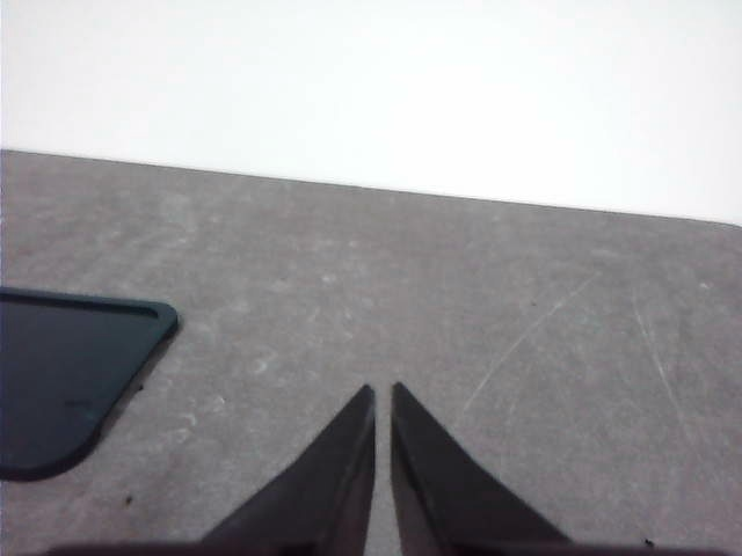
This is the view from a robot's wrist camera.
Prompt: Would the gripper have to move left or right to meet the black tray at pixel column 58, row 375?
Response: left

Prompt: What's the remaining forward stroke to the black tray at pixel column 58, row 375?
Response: 17.5 centimetres

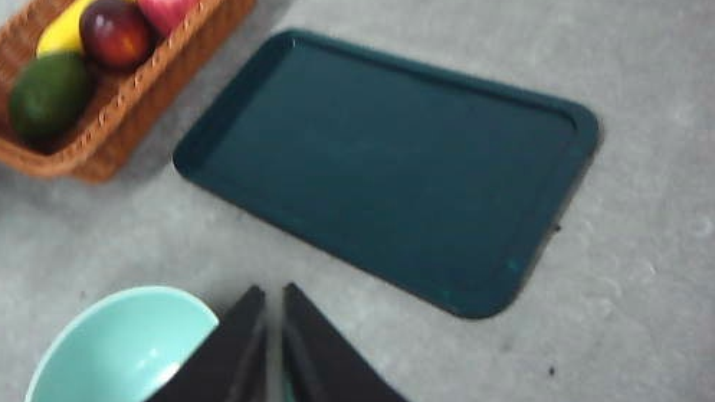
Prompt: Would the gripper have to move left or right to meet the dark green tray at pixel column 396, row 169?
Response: right

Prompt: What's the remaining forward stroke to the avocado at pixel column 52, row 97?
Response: 38.7 centimetres

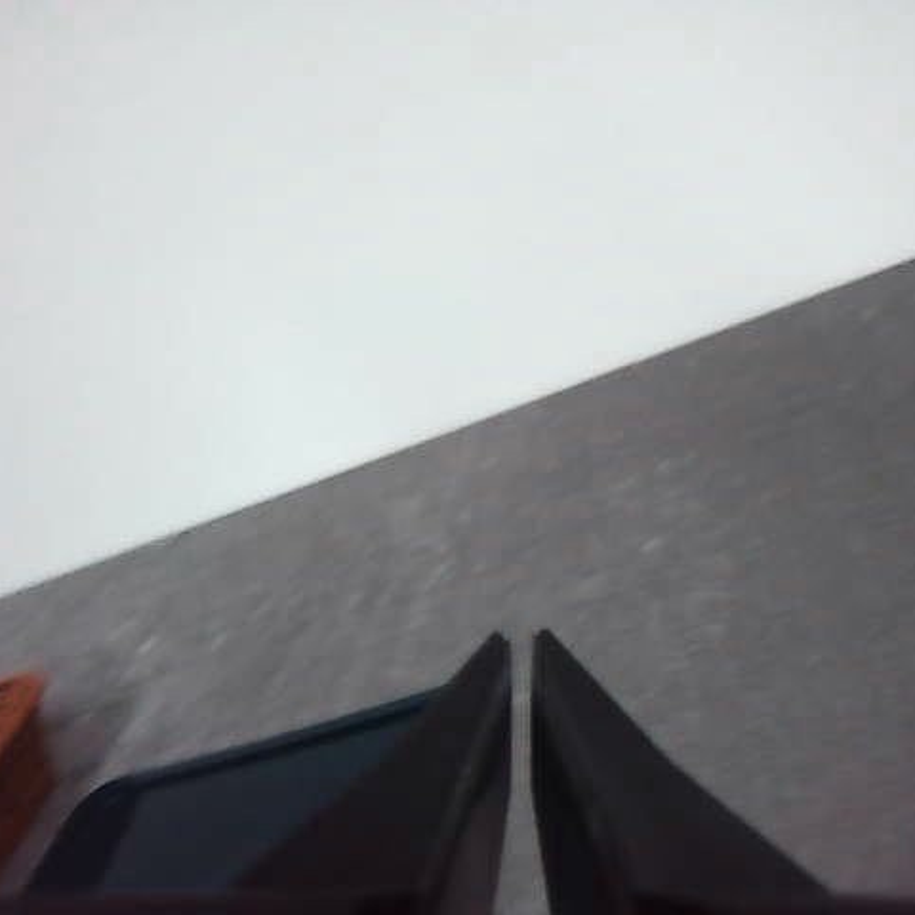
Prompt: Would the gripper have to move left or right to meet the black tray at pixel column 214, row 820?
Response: left

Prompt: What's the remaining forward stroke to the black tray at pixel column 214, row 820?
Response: 25.2 centimetres

